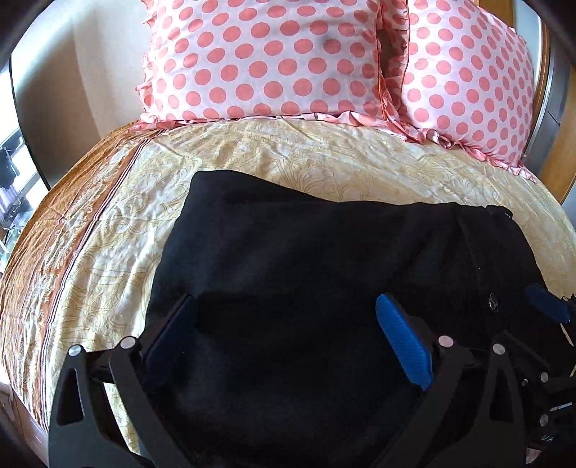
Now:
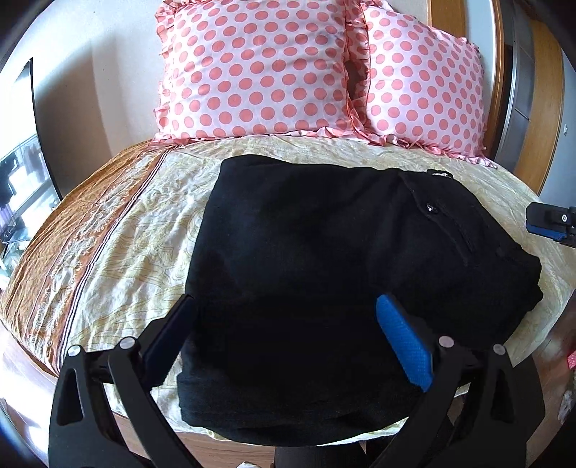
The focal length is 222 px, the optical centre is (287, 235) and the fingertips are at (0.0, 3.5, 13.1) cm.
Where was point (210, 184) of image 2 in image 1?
[180, 206]
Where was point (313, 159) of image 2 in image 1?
[332, 163]
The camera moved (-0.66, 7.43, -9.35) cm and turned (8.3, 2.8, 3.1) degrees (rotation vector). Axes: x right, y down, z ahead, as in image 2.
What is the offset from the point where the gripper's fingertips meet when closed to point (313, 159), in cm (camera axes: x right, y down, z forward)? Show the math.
Same point in image 1: (332, 163)
Lens distortion: small
With the camera's turn undone = (332, 163) rotated by (-8.3, -2.8, -3.1) degrees = (316, 196)
Parallax in y = 196 − 159 = 37 px
Pixels from centre = 196 − 235 = -39 px
Depth = (focal length × move down − pixels from centre × move ahead) ÷ parallax = (222 × 7.43 − (-39) × (-9.35)) ÷ 37 = (1649.46 − 364.65) ÷ 37 = 1284.81 ÷ 37 = 34.7 cm
Right of the camera ≈ 4.2 cm
Down from the camera ≈ -12.5 cm
Offset = (right, down, depth) − fingertips = (4.2, -12.5, 34.7) − (0.0, 3.5, 13.1) = (4.2, -16.0, 21.6) cm
Between the fingers? no
